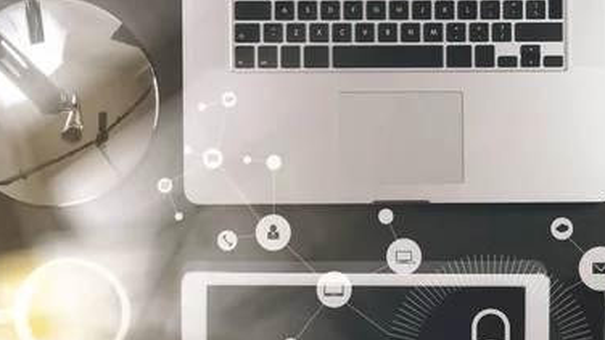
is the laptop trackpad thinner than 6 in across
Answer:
Yes
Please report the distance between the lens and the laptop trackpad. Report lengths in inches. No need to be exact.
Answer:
Roughly 31 in
